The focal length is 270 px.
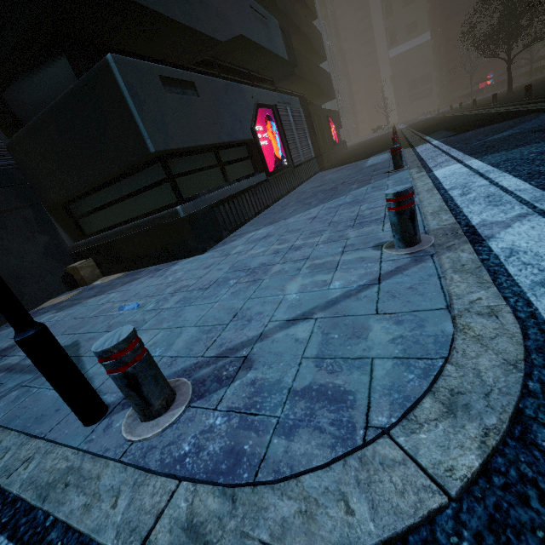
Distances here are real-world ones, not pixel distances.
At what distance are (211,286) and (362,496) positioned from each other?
2821 mm

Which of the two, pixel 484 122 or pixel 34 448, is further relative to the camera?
pixel 484 122

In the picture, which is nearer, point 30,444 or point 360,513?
point 360,513

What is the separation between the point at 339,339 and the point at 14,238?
7.66m

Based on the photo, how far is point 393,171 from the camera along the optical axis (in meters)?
6.62

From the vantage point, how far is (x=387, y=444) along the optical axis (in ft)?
3.60

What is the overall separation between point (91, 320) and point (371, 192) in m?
5.27

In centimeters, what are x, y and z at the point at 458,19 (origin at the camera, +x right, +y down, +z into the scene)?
(3026, -4120, 4431)

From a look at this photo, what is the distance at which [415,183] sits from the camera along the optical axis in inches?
196

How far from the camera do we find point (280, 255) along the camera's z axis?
12.2ft

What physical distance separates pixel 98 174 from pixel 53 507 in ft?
19.0

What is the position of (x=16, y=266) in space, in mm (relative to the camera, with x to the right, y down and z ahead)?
(-5686, -123, 6055)

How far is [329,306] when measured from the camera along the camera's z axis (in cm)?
213

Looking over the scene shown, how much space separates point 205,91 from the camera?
639cm

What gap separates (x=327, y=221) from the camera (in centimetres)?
448

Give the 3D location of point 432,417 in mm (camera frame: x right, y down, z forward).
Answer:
(665, 605, 1135)

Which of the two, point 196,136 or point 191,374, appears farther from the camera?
point 196,136

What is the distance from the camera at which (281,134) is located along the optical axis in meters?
9.95

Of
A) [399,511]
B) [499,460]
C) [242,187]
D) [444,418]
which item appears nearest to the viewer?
[399,511]

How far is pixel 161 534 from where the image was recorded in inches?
42.4

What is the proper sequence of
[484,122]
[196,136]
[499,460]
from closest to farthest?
[499,460], [196,136], [484,122]

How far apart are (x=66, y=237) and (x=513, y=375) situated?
8.71 meters

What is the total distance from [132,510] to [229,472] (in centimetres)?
47
